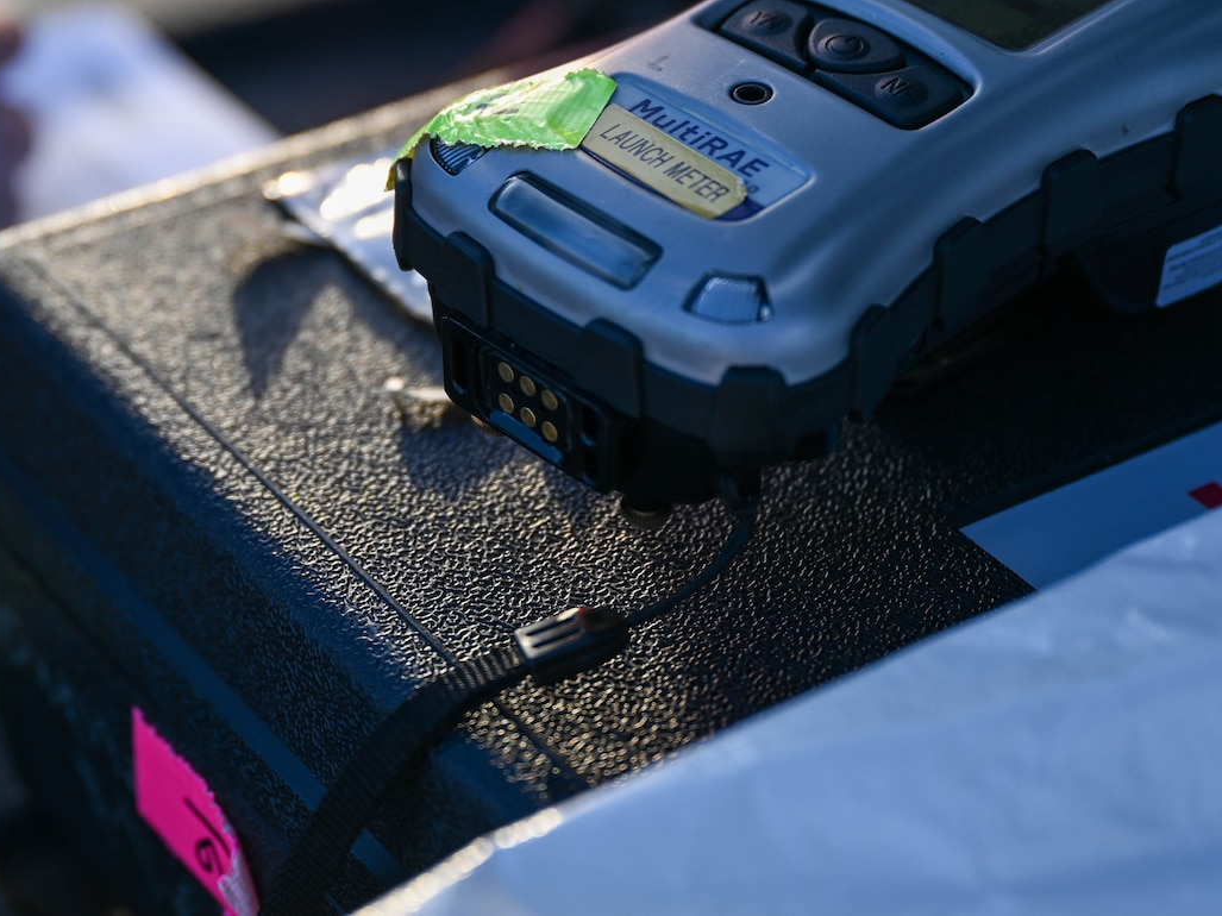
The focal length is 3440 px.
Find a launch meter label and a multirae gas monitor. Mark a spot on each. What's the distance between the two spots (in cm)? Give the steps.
Launch meter label: pixel (690, 158), depth: about 63.2 cm
Multirae gas monitor: pixel (873, 161), depth: about 62.2 cm
Difference across the image: about 3.2 cm
Depth difference = 63.2 - 62.2 = 1.0 cm
Total distance = sqrt(difference across the image^2 + depth difference^2) = sqrt(3.2^2 + 1.0^2) = 3.4 cm
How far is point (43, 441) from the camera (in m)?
0.75
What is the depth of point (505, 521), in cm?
67.7
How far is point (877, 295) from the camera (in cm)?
61.4
